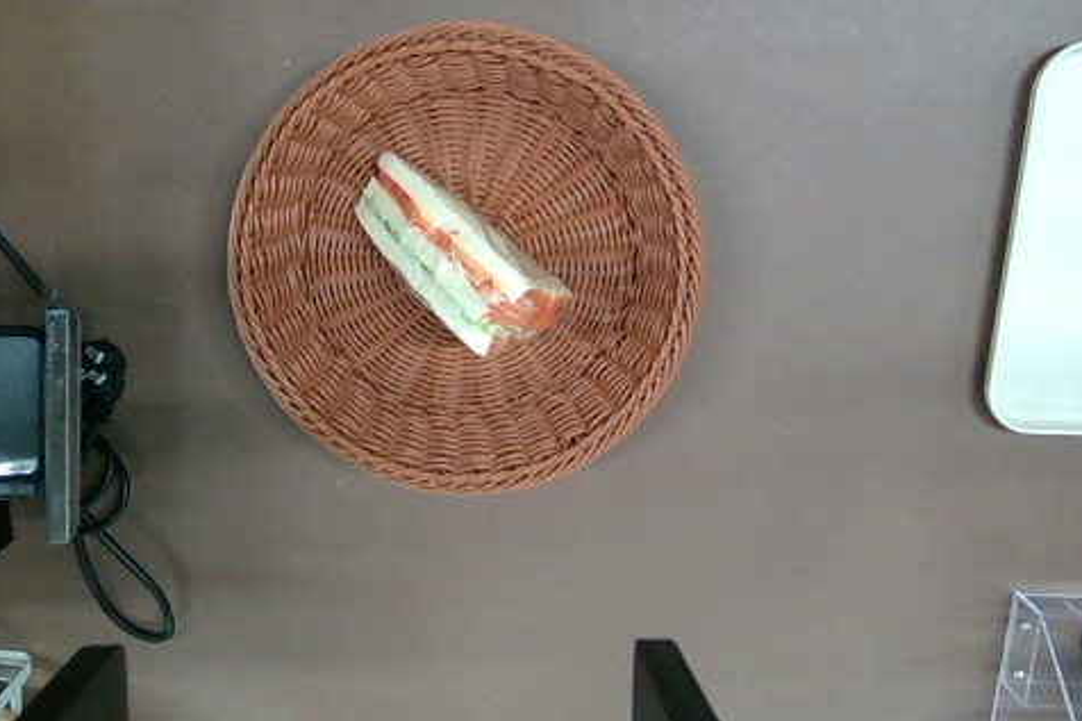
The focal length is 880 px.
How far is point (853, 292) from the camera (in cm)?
60.4
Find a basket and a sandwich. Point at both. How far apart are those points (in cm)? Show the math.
Basket: pixel (298, 315), depth: about 58.4 cm
Sandwich: pixel (453, 285), depth: about 48.8 cm
Offset across the image: about 11.0 cm
Depth offset = 58.4 - 48.8 = 9.6 cm
Straight-line distance = sqrt(offset across the image^2 + depth offset^2) = sqrt(11.0^2 + 9.6^2) = 14.6 cm
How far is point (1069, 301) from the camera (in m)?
0.60
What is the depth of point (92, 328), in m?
0.61
